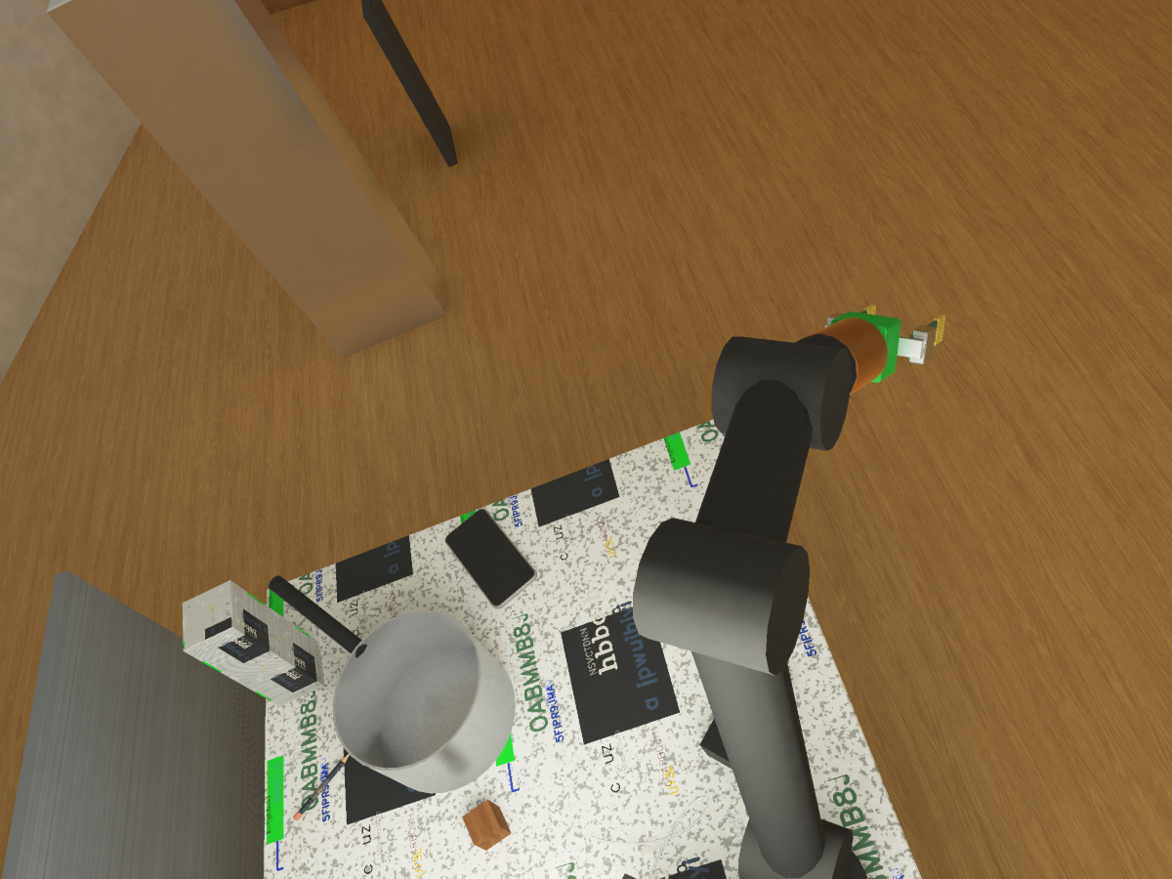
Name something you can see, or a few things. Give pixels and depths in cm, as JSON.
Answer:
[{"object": "box", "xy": [251, 644], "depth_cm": 120.0}, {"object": "pot", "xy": [416, 696], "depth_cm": 126.3}]

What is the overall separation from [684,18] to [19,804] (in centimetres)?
282.0

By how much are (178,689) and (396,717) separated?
44.8 cm

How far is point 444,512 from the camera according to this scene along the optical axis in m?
2.243

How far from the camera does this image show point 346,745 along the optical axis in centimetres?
113.2

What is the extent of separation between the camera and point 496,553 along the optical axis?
1.344m

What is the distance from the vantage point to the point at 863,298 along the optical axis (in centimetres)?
218.5

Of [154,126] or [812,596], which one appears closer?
[812,596]

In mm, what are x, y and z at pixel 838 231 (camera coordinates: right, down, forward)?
(622, -512, 2324)

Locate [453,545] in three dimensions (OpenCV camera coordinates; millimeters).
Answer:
(-193, 155, 1377)

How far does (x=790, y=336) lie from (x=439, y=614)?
1.287m

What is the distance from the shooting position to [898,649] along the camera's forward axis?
5.625ft

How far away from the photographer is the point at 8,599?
2.581 metres

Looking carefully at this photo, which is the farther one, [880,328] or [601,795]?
[601,795]

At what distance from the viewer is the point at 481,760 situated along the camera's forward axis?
115.4 centimetres

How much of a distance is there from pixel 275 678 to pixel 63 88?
3248mm

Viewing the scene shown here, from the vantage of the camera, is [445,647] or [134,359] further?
[134,359]

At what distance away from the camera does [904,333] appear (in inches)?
82.39
